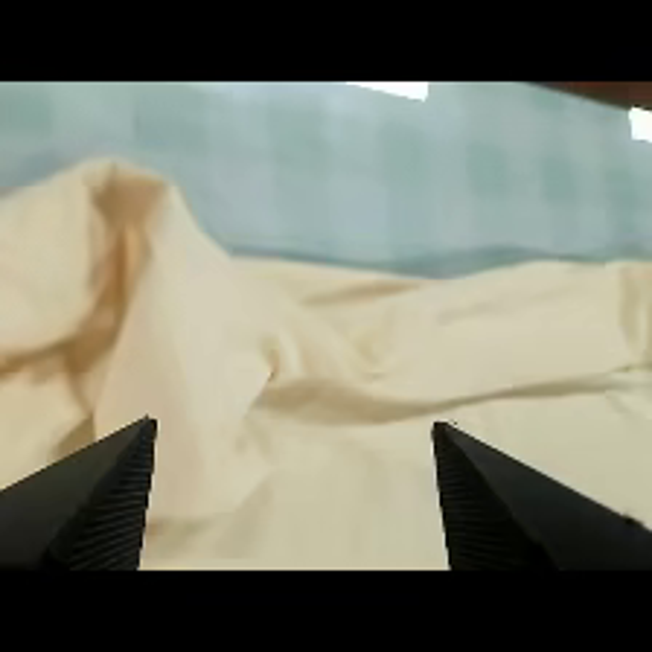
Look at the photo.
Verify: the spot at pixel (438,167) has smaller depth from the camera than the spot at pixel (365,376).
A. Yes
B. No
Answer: B.
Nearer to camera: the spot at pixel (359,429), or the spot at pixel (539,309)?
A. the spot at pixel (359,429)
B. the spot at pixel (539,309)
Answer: A.
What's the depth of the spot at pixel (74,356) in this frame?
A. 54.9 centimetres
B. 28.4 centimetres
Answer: B.
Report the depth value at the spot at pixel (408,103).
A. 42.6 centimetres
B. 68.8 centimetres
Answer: A.
